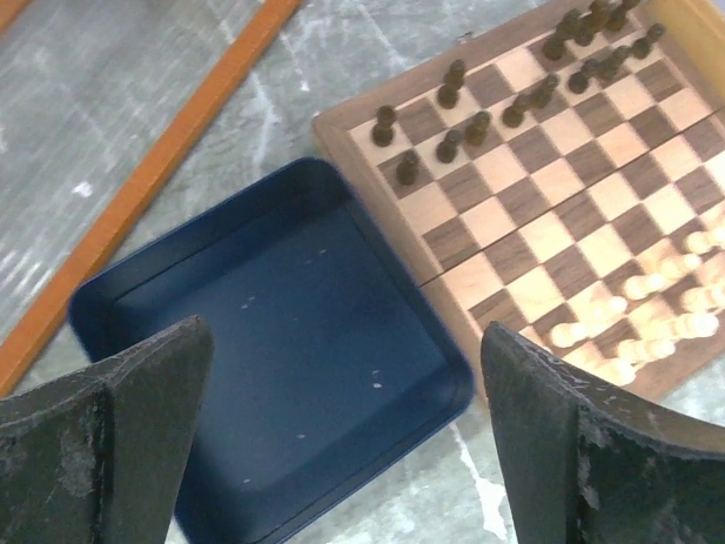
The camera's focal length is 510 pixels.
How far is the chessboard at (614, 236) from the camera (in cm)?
36.6
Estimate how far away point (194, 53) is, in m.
0.397
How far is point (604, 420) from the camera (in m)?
0.075
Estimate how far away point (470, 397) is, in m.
0.303
